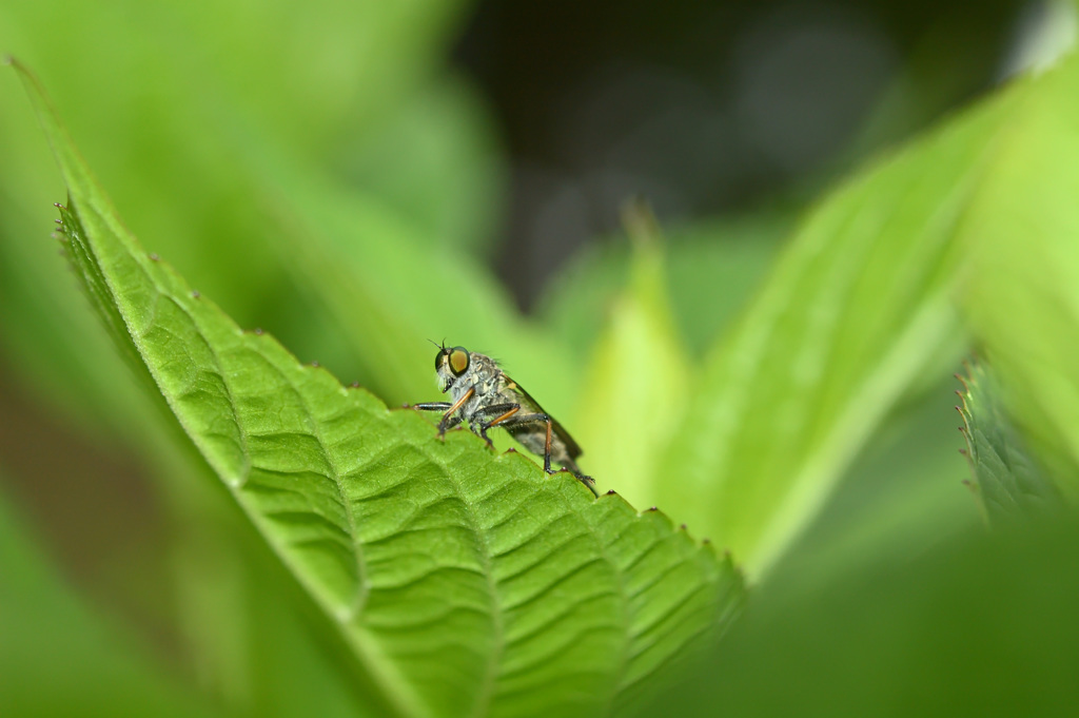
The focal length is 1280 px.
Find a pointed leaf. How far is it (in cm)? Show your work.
Position in the image: (1001, 457)
Endpoints: (969, 370), (1027, 522)
Size in the image = √((1027 - 969)² + (522 - 370)²) = 163 px
Real size ≈ 1.3 cm
Depth = focal length · real size / size in the image = 1280 · 1.3 / 163 = 10.2 cm
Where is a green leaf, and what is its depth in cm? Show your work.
Position in the image: (836, 341)
Endpoints: (710, 535), (1017, 85)
Size in the image = √((1017 - 710)² + (535 - 85)²) = 545 px
Real size ≈ 5.7 cm
Depth = focal length · real size / size in the image = 1280 · 5.7 / 545 = 13.4 cm
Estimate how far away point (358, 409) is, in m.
0.10
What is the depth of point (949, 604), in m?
0.08
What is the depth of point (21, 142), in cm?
15.9
